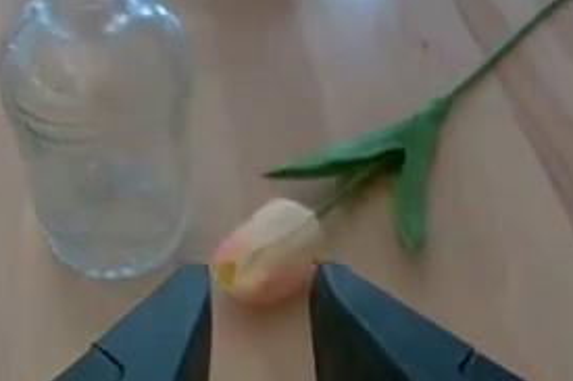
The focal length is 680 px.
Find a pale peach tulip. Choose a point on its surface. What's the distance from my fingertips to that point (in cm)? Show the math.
Where the fingertips would meet: pixel (253, 299), depth ~ 11.0 cm
Pale peach tulip: pixel (263, 248), depth ~ 25.6 cm
Forward = object depth - fingertip depth = 25.6 - 11.0 = 14.6 cm
Right of the fingertips ~ 1.8 cm
Down from the fingertips ~ 0.7 cm
Straight-line distance = sqrt(forward**2 + right**2 + down**2) = sqrt(14.6**2 + 1.8**2 + 0.7**2) = 14.7 cm
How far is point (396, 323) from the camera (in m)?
0.084
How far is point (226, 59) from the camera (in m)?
0.381
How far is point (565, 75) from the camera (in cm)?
37.6
